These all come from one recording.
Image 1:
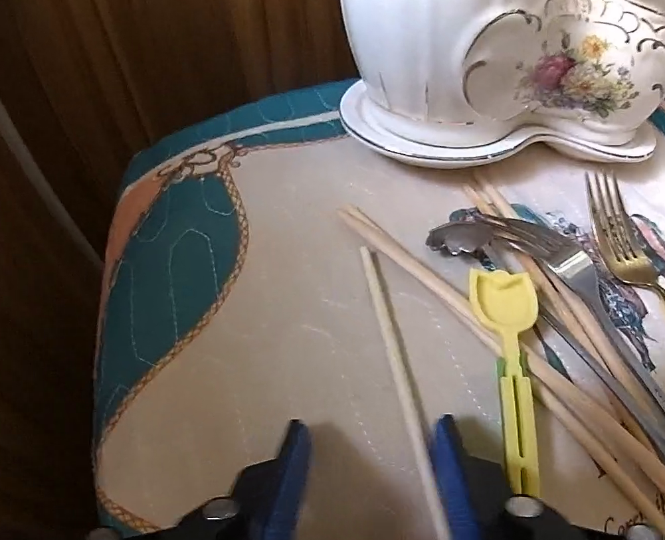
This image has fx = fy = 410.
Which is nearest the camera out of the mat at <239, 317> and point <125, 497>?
point <125, 497>
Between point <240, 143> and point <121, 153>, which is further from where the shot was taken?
point <121, 153>
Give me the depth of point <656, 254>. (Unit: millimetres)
152
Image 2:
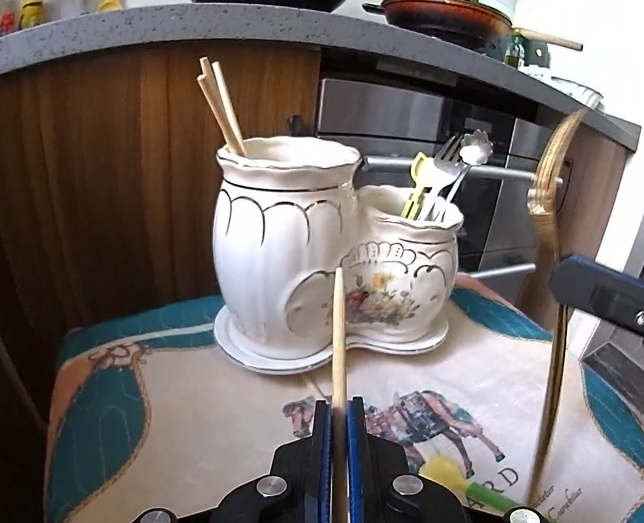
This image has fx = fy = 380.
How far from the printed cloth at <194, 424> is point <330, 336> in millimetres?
110
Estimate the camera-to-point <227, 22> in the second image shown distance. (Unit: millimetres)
336
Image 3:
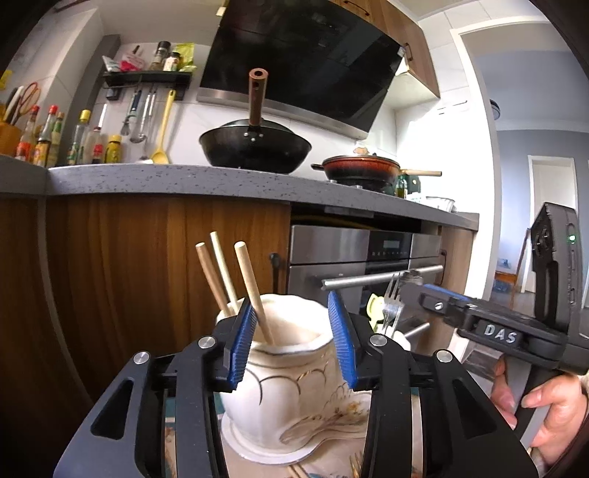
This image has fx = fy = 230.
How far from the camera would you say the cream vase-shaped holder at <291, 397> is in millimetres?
116
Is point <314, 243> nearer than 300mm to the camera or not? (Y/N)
N
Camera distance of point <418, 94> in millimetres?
993
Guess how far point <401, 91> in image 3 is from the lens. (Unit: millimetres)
1021
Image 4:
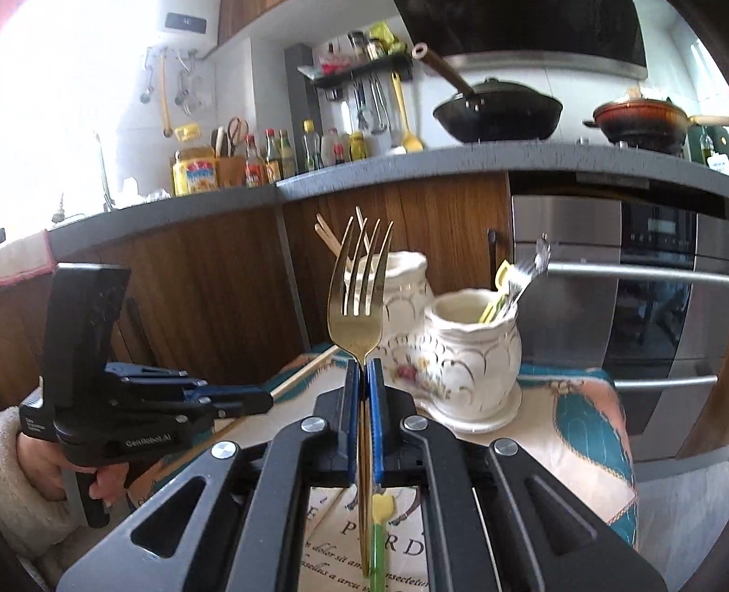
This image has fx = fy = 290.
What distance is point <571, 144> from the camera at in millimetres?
289
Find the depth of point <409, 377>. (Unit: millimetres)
250
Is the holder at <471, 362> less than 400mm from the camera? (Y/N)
Y
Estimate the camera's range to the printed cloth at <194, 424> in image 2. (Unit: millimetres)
210
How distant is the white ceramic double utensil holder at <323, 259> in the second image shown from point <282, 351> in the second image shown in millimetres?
74
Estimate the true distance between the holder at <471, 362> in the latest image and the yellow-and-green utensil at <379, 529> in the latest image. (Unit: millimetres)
144
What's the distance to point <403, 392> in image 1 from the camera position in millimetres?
127
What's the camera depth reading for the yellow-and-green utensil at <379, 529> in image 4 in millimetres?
154
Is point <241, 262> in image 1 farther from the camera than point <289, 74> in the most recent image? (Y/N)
N
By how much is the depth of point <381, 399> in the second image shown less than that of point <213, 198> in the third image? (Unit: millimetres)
91
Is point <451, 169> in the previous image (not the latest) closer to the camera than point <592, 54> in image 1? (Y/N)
N
